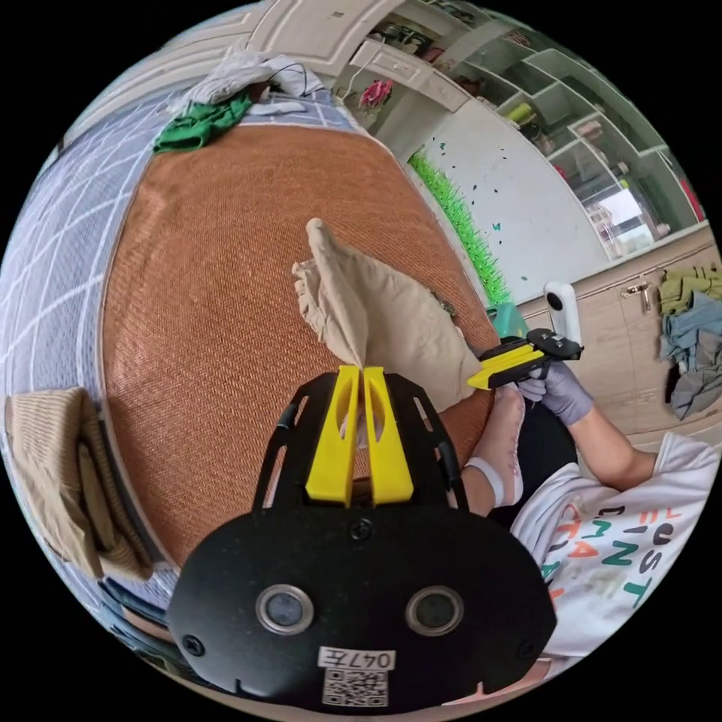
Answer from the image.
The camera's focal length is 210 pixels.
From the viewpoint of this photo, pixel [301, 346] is 34.6 centimeters away.
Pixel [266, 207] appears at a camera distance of 36.5 centimeters.
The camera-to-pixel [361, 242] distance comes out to 45.0 centimeters.
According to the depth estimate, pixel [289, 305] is 35.1 centimeters from the camera.
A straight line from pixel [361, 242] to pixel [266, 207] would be 23.8 centimeters long.
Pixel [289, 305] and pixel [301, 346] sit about 7.8 centimeters from each other.
